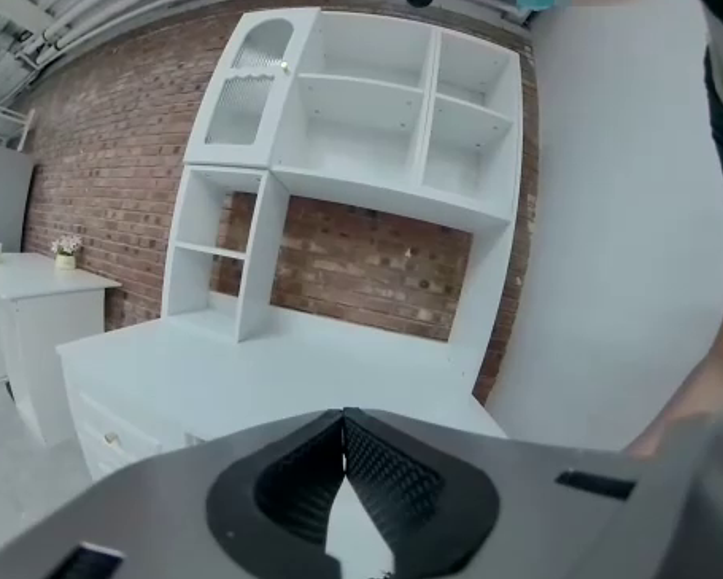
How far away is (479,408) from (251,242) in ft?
2.471

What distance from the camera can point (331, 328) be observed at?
2.800 ft

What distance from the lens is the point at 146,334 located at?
499 millimetres

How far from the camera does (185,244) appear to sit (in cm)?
60.6

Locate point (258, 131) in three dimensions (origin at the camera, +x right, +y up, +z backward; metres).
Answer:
(-0.281, 0.446, -0.558)

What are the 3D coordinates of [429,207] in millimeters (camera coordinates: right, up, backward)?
(204, 240, -680)

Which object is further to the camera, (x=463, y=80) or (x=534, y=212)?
(x=534, y=212)

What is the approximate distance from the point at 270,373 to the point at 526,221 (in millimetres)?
1127

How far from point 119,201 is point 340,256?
1.251m

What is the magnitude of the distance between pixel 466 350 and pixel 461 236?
0.454 m

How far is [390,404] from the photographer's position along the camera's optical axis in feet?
1.719

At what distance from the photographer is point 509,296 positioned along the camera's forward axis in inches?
37.65

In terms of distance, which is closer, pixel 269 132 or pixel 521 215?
pixel 269 132

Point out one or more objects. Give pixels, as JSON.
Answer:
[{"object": "small white table", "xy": [34, 304]}]

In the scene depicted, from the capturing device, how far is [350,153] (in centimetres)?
81.2

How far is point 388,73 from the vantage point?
2.565 feet

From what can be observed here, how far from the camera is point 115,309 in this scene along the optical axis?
923mm

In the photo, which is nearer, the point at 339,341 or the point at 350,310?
the point at 339,341
